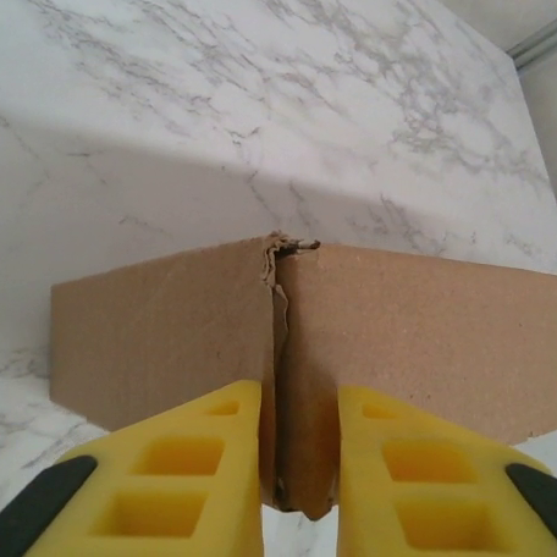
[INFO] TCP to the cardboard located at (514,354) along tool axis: 42 millimetres.
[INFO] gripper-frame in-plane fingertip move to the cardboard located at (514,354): Right by 63 millimetres; down by 21 millimetres.
